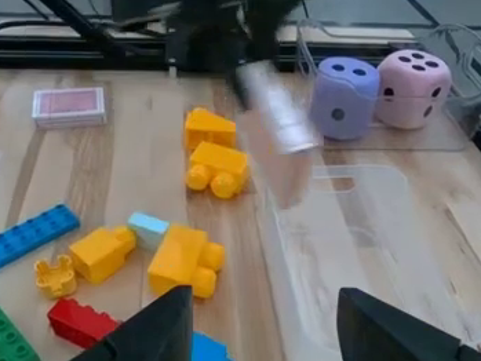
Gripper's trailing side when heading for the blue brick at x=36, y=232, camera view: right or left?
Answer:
Right.
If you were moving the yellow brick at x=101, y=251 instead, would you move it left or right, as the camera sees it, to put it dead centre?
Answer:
Right.
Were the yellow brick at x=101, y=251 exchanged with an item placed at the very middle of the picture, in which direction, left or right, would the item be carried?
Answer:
Left.
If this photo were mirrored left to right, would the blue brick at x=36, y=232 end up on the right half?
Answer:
Yes.
